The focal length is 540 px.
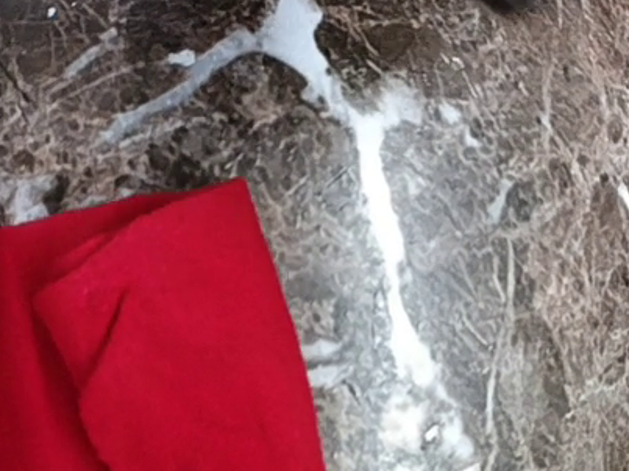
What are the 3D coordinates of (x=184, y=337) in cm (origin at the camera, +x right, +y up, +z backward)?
(-2.0, -1.6, -8.1)

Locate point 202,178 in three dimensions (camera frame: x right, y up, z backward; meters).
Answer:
(-0.021, 0.011, -0.100)

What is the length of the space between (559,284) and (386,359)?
1.86 inches

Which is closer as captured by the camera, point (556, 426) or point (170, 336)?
point (170, 336)

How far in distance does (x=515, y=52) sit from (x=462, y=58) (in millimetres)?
16

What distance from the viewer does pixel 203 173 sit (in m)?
0.10

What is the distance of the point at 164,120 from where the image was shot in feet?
0.33

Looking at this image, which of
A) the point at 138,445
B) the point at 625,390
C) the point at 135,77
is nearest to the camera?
the point at 138,445

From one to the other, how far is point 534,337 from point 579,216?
32 mm

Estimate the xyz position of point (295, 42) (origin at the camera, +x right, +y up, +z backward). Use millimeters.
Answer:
(-3, 40, -107)

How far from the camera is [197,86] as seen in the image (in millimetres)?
102

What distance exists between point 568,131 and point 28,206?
0.12 metres

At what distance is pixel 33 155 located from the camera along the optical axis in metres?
0.09

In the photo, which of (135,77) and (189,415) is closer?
(189,415)

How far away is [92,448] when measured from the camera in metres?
0.08

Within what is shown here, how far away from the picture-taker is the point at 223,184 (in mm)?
97

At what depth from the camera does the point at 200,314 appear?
0.08 metres

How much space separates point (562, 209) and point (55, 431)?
11.9 cm

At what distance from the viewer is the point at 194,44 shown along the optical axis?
10.2 cm

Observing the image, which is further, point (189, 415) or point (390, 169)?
point (390, 169)

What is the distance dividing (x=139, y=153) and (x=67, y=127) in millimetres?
16

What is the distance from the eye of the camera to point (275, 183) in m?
0.10

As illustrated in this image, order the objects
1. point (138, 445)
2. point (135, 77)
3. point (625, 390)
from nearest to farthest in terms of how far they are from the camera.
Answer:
point (138, 445) → point (135, 77) → point (625, 390)
